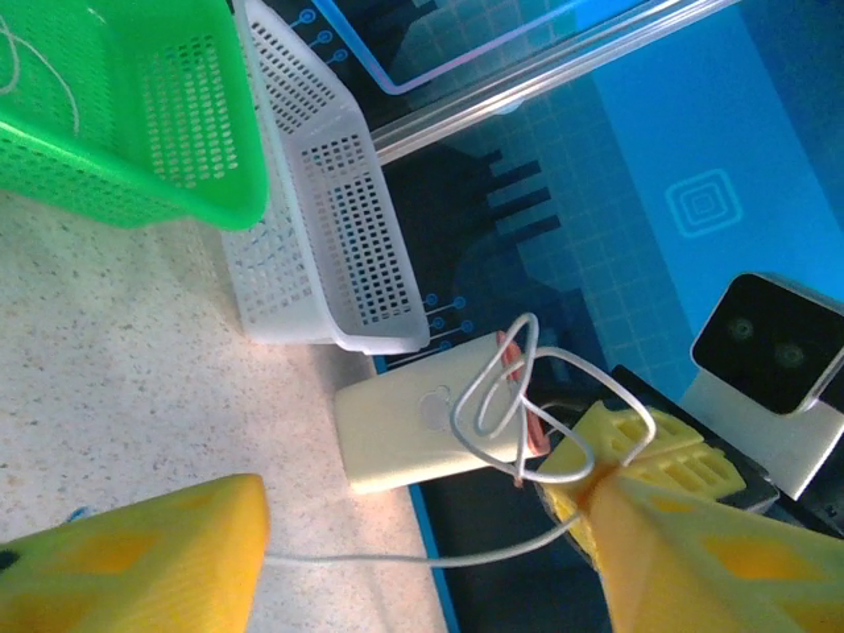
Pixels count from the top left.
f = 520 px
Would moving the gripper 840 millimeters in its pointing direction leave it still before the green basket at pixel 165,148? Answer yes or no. No
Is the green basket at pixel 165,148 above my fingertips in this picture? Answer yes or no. Yes.
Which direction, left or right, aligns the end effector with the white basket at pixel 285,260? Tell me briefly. Left for the white basket at pixel 285,260.
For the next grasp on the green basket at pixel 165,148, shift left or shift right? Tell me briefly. Hmm, left.
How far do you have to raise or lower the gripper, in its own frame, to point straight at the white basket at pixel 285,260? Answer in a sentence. Move 80 millimeters down.
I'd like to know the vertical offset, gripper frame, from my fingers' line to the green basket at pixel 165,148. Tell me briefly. Around 7 millimeters up, I think.
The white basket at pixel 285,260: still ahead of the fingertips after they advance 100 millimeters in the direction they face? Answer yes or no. Yes
